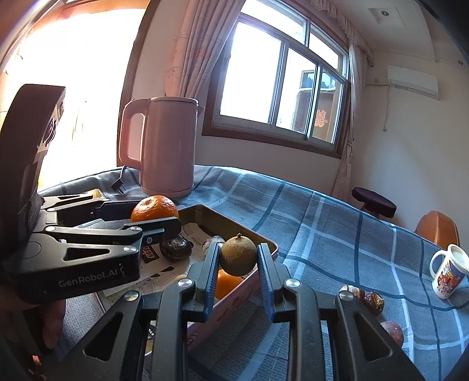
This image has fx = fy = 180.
Rotate this image 180 degrees: would the brownish round fruit seen at x=238, y=256 then appear lower than the pink kettle? Answer: no
If a radar at the camera scanned the scene, which of the pink kettle or the brownish round fruit seen at x=238, y=256 would give the longer echo delay? Answer: the pink kettle
Would pulling the pink kettle toward the brownish round fruit seen at x=238, y=256 mean dragging it to the left in the image? Answer: no
To shift a zoomed-in viewing window from the brownish round fruit seen at x=238, y=256 over to the pink kettle, would the window move left or right? Answer: left
